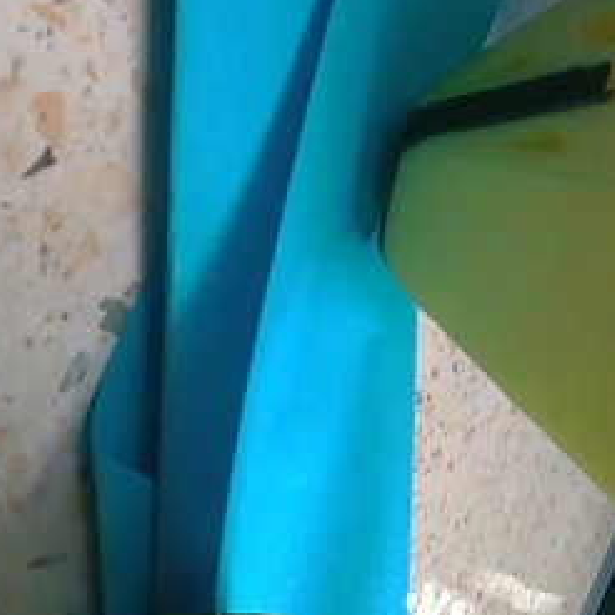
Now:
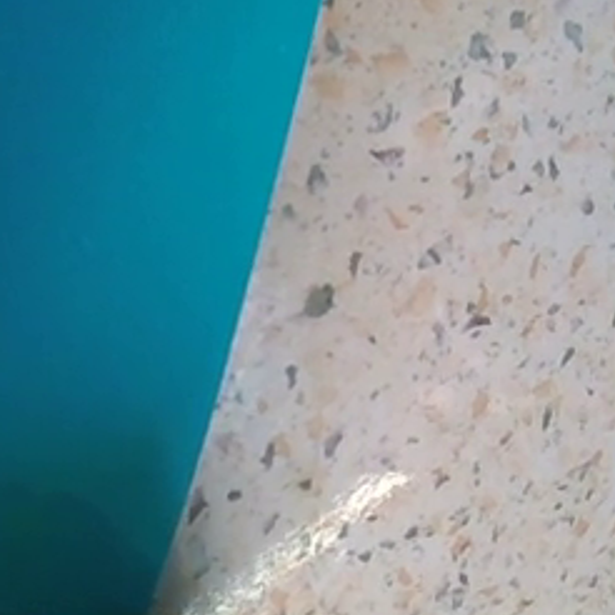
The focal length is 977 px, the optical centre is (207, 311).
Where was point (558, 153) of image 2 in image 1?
[442, 441]
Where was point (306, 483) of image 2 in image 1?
out of view
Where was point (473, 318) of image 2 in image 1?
hidden
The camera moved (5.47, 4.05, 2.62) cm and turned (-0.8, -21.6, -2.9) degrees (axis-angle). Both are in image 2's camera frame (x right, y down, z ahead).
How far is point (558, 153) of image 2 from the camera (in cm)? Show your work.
Match in image 1: (442, 441)
Lens distortion: small
With the camera's turn undone = (442, 441) rotated by (0.8, 21.6, 2.9) degrees = (884, 474)
Shift in x = 884 - 558 = 326 px
Pixels from centre = 884 - 207 = 677 px
Depth = (focal length * move right - pixels from centre * move ahead) / shift = (977 * 5.47 - 677 * 2.62) / 326 = (5344.19 - 1773.74) / 326 = 3570.45 / 326 = 11.0 cm
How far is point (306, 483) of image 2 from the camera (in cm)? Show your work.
Match in image 1: out of view, so can't triangulate
Estimated depth ~ 10.1 cm
